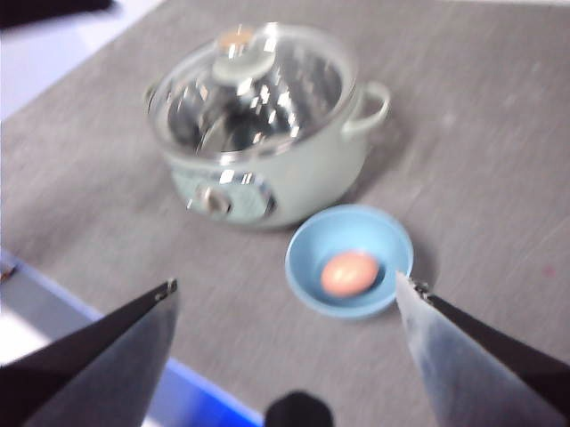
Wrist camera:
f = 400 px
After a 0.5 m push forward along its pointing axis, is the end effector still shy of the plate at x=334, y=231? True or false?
False
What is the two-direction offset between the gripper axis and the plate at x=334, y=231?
0.046 m to the right, then 0.102 m down
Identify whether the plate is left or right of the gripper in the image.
right
